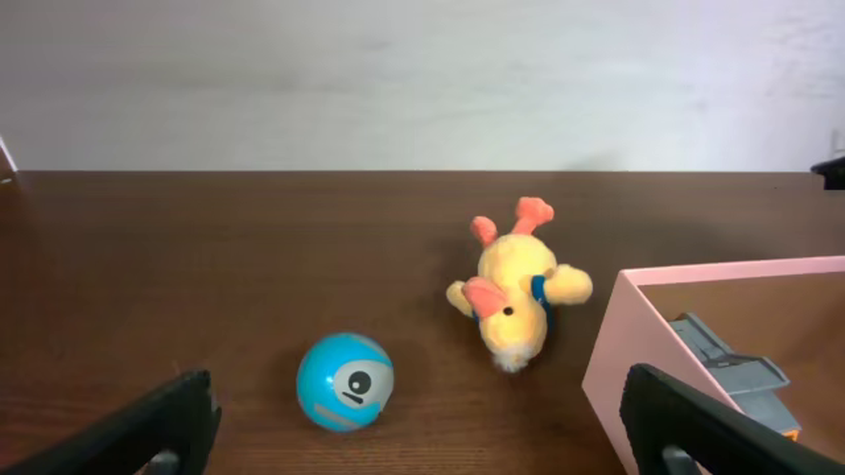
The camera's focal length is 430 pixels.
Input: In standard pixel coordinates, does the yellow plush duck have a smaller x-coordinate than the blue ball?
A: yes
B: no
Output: B: no
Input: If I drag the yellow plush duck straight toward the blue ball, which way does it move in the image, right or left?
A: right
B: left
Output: B: left
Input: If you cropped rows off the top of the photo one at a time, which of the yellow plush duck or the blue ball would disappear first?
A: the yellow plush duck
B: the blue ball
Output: A: the yellow plush duck
